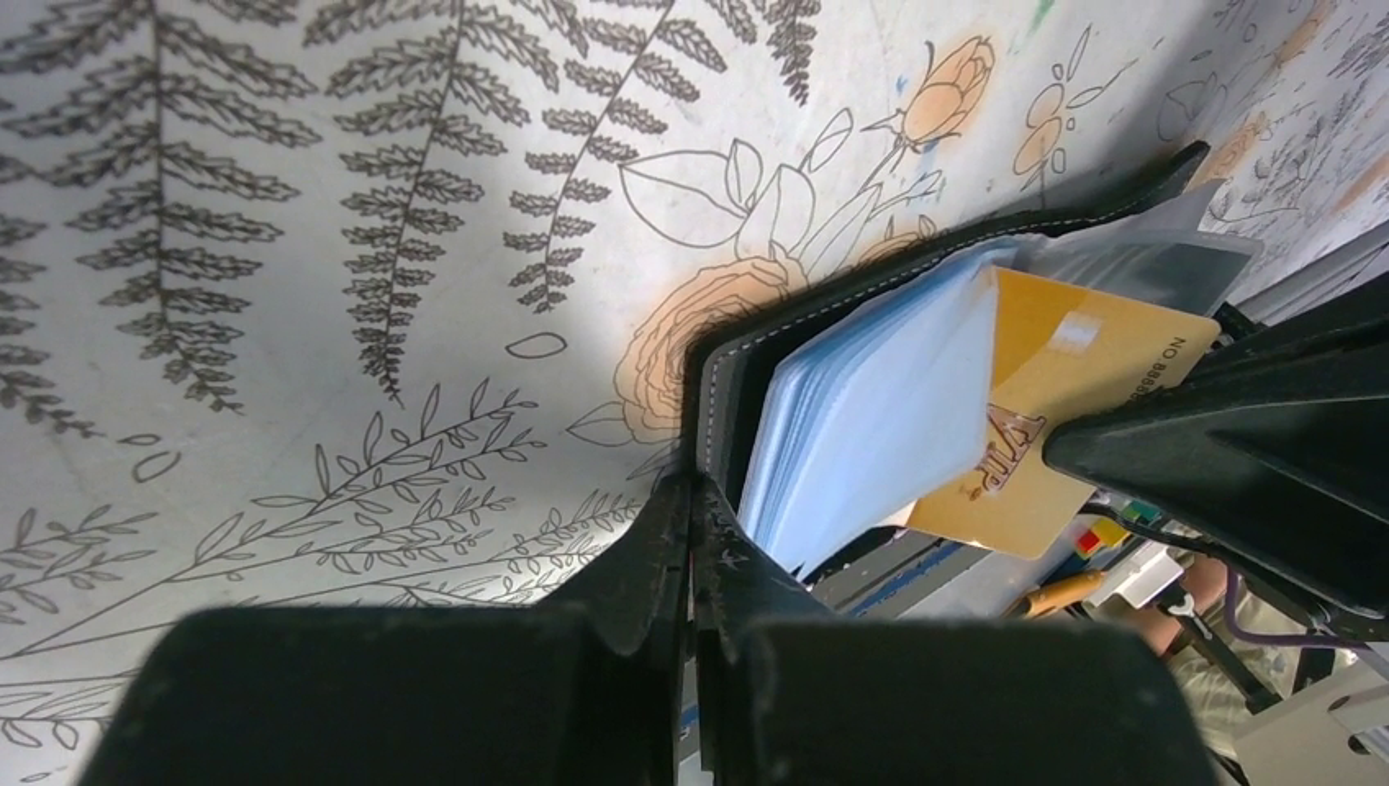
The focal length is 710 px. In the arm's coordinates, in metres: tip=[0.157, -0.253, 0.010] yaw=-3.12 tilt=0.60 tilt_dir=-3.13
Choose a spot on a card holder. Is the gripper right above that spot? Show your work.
Card holder: at (736, 356)
Going straight down, the gripper lands at: (682, 482)
Offset right in the image: about 0.009 m
Offset up in the image: about 0.037 m
Image right, in the arm's axes = (cos(yaw), sin(yaw)) = (cos(-3.12), sin(-3.12)) = (-1.000, -0.022)
Image up, in the arm's axes = (-sin(yaw), cos(yaw)) = (0.022, -1.000)
Move = offset right * image right + offset up * image up = 0.009 * (-1.000, -0.022) + 0.037 * (0.022, -1.000) = (-0.008, -0.037) m
Target = tip + move = (0.157, -0.253) + (-0.008, -0.037) = (0.149, -0.290) m
Length of the move = sqrt((-0.008)^2 + (-0.037)^2) = 0.038 m
Lined up (within 0.02 m)? 0.038 >= 0.02, so no
